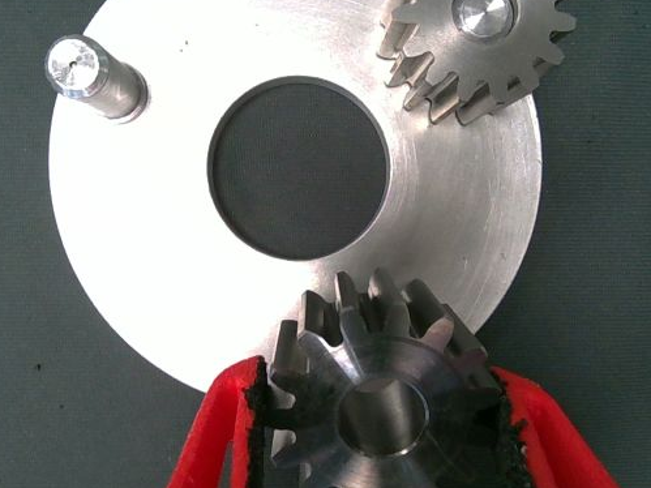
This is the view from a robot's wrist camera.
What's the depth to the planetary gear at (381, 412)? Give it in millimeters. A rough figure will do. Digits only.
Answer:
87
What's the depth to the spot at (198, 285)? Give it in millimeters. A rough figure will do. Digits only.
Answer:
137
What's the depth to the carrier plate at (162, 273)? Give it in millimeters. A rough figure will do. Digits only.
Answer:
136
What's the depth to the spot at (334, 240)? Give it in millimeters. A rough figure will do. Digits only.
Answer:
141
